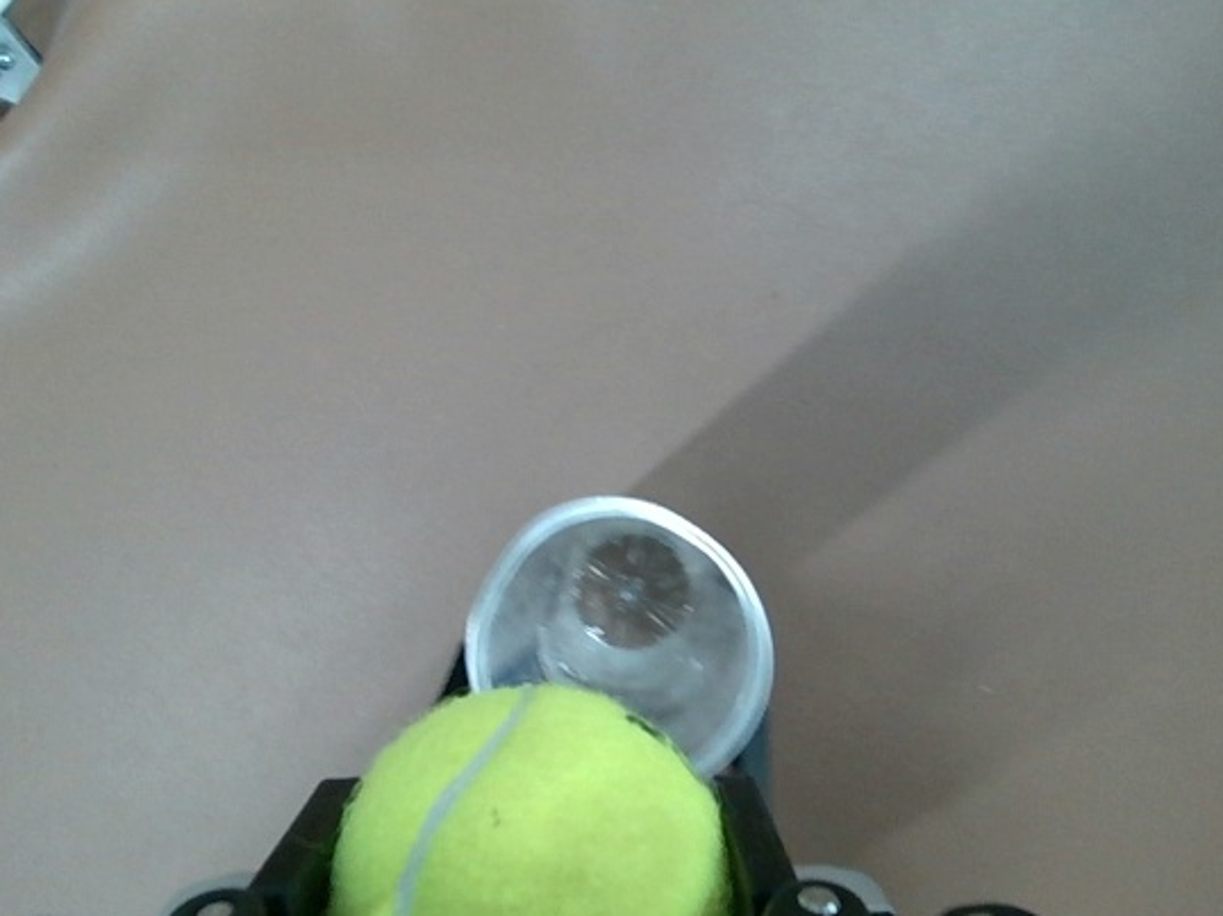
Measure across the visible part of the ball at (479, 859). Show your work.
Real size ≈ 5.6 cm
Endpoints: (335, 859), (726, 859)
Size in pixels = 726 - 335 = 391 px
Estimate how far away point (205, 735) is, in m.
0.476
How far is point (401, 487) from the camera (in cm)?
43.7
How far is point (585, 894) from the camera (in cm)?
11.0
